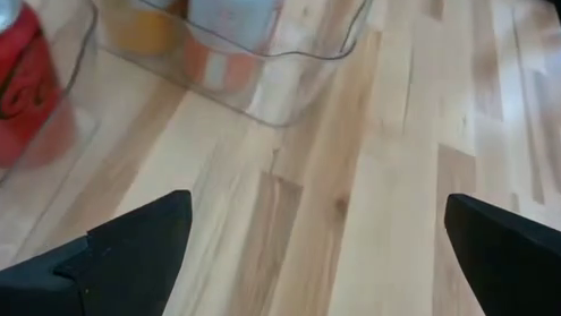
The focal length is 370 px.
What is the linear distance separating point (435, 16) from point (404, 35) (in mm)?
95

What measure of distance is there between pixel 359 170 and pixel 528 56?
403mm

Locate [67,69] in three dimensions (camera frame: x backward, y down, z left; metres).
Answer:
(-0.324, -0.078, 0.189)

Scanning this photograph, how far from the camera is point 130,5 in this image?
296 millimetres

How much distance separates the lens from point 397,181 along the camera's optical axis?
359 millimetres

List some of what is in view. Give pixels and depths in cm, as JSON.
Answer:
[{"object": "light cans", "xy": [228, 7], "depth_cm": 26.7}]

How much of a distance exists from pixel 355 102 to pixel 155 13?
21.6 centimetres

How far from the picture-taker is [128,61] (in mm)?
345

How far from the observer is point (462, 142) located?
0.410 metres

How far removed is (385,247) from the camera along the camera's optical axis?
1.052 ft

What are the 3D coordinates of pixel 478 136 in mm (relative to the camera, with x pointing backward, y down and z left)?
(-422, -25, -232)

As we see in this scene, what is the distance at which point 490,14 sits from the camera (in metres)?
0.586

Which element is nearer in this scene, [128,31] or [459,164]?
[128,31]

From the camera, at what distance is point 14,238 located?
0.821ft

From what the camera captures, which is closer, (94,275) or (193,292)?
(94,275)

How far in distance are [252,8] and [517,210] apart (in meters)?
0.337

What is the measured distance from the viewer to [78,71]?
12.82 inches

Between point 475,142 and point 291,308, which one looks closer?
point 291,308
